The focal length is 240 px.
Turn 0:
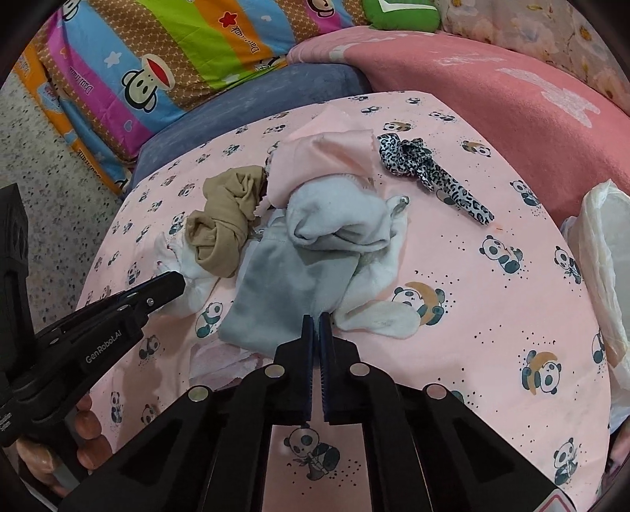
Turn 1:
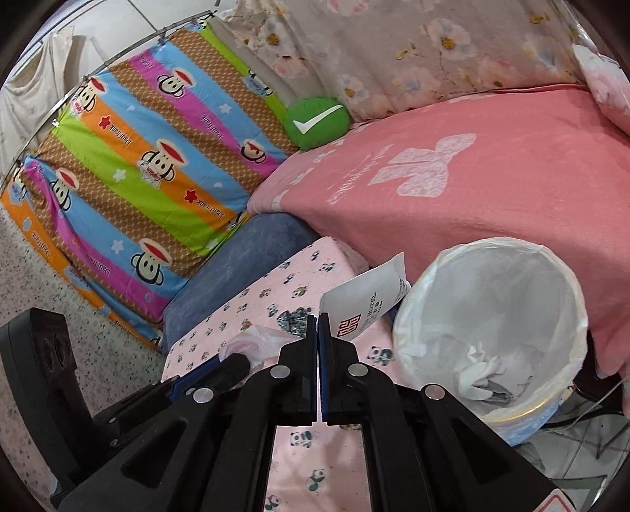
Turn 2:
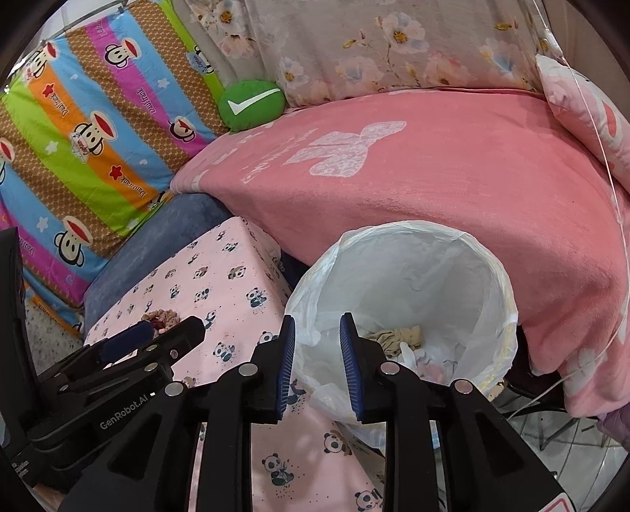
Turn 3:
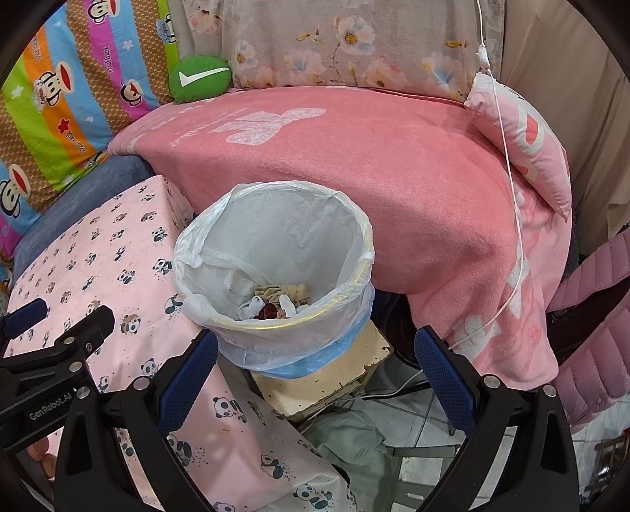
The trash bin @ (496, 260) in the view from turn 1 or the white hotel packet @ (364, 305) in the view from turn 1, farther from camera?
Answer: trash bin
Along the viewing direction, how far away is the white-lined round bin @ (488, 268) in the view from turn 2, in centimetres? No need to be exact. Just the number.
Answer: 22
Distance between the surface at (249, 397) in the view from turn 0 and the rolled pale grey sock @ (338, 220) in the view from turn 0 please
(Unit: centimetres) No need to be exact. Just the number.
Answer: 9
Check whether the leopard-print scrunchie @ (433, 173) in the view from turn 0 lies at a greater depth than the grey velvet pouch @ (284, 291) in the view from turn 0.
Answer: yes
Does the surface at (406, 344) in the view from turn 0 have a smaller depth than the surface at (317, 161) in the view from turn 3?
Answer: yes
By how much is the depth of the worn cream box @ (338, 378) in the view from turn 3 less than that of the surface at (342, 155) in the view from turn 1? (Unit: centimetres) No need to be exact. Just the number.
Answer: 44
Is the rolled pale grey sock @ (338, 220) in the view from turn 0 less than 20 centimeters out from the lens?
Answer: yes
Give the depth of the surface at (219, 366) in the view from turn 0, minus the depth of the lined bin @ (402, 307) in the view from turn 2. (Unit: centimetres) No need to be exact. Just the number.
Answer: -28
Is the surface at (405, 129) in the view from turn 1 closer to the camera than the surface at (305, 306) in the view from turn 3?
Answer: no
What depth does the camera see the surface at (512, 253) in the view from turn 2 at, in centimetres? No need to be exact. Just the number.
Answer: 23
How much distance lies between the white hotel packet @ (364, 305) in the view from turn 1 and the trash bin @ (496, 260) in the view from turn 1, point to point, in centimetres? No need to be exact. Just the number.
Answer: 27
